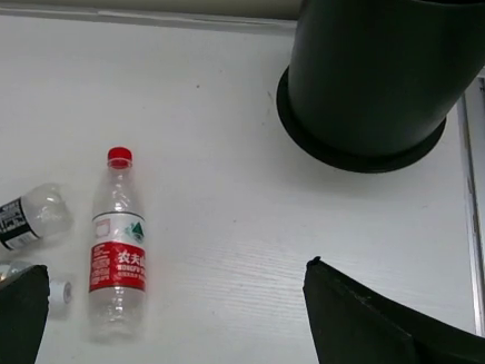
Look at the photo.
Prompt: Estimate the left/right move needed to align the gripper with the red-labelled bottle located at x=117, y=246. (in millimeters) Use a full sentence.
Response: I need to move sideways to line up with the red-labelled bottle located at x=117, y=246, and the move is 76 millimeters left.

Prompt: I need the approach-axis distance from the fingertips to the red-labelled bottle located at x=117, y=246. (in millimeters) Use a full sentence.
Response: For the fingertips to be even with the red-labelled bottle located at x=117, y=246, the arm must advance 207 millimeters.

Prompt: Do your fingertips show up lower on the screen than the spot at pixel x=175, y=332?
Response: No.

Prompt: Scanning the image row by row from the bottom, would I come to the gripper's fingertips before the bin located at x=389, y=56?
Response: Yes.

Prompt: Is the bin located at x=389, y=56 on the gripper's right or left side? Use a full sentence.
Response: Compared with the jaws, the bin located at x=389, y=56 is off to the right.

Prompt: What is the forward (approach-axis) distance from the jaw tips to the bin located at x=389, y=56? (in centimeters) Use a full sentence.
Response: Counting only the direction the gripper points, the bin located at x=389, y=56 is ahead of the jaw tips by 29.3 centimeters.

